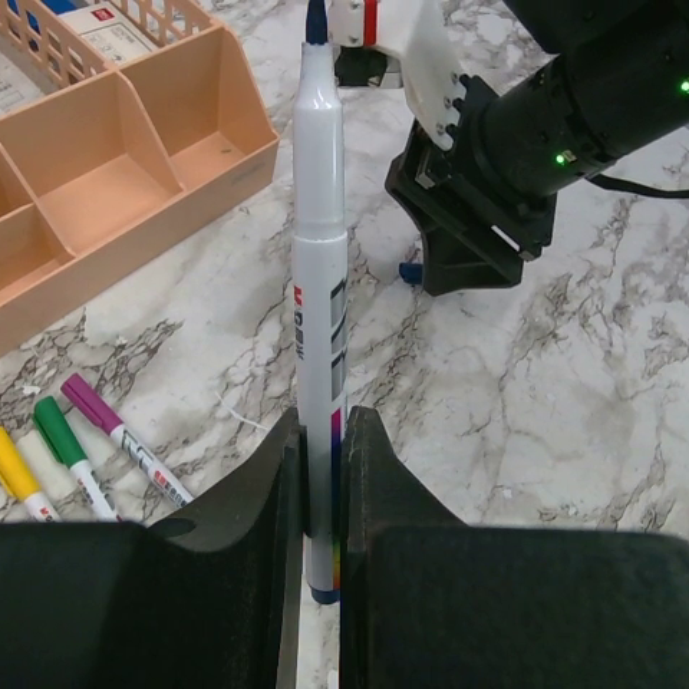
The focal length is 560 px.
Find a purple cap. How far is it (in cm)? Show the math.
Location: (75, 388)
Edge pixels: (67, 379), (113, 429)
Apparent size = sqrt((113 - 67)^2 + (429 - 379)^2) = 68 px
Physical size ≈ 3.8 cm
Depth = focal length * physical size / apparent size = 560 * 3.8 / 68 = 31.3 cm
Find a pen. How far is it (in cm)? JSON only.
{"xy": [50, 422], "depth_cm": 29.7}
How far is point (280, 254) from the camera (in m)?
0.40
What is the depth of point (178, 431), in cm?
32.3
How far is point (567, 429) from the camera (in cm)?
38.9
